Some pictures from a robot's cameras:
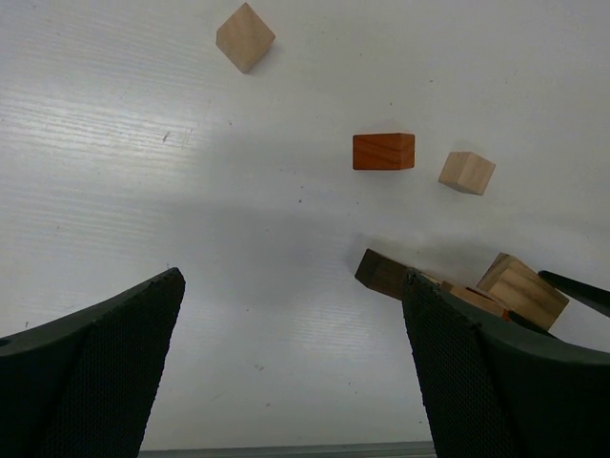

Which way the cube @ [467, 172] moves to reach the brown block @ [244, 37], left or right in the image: left.
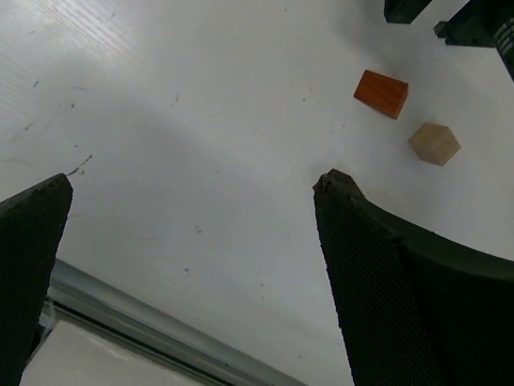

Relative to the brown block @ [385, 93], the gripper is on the left.
